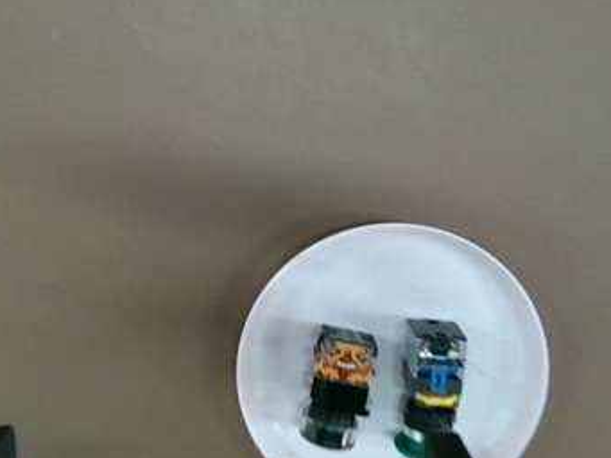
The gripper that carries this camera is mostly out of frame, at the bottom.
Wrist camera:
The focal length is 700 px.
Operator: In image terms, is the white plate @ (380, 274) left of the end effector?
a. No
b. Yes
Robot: a
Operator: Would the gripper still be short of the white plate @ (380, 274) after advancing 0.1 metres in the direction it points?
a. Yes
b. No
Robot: a
